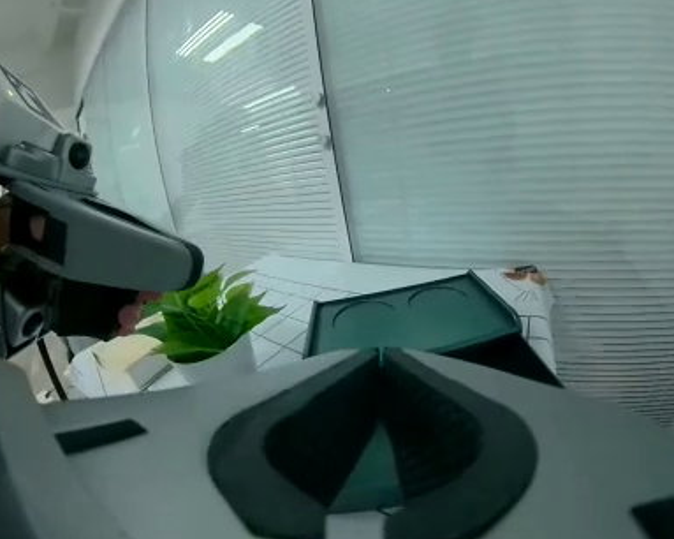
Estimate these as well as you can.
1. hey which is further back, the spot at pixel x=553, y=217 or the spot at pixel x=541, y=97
The spot at pixel x=553, y=217.
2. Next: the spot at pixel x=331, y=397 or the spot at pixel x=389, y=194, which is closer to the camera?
The spot at pixel x=331, y=397.
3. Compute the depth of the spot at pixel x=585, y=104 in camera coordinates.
0.294 m.
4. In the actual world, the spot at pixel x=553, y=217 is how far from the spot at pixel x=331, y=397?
0.564 m.
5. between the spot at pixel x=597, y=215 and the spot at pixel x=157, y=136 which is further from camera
The spot at pixel x=157, y=136.
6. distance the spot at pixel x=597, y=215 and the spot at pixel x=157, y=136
1.786 m.
